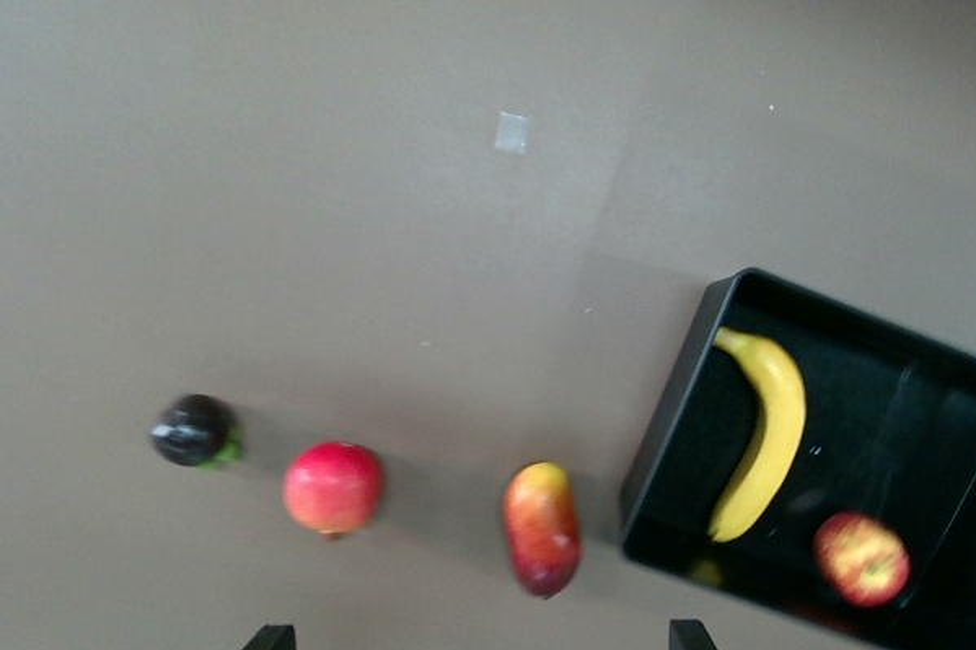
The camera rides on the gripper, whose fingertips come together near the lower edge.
Where's the banana relative to the claw, left or right? Return JSON.
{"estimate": "right"}
What depth would a depth sensor at the camera report for the banana? Report lengths in centimetres. Return JSON.
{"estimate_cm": 53.5}
My hand camera: how far up or down to the banana from my aim? Report lengths in centimetres. Return JSON. Positive means up.
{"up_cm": 0.4}
